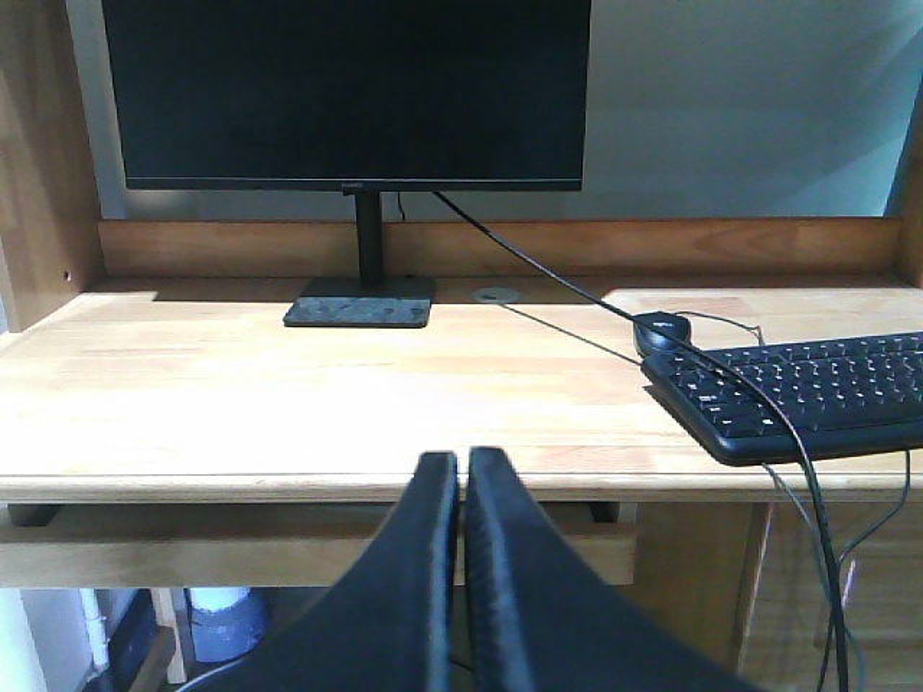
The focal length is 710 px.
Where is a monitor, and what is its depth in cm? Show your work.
Location: (348, 94)
Edges: (121, 163), (581, 163)
Size in the image = 581 - 121 = 460 px
Actual size ≈ 53.6 cm
Depth = focal length * actual size / size in the image = 710 * 53.6 / 460 = 82.7 cm
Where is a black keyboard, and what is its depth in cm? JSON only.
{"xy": [808, 397], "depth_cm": 62.6}
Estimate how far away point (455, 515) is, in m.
0.097
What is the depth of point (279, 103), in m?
0.821
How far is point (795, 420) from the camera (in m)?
0.594
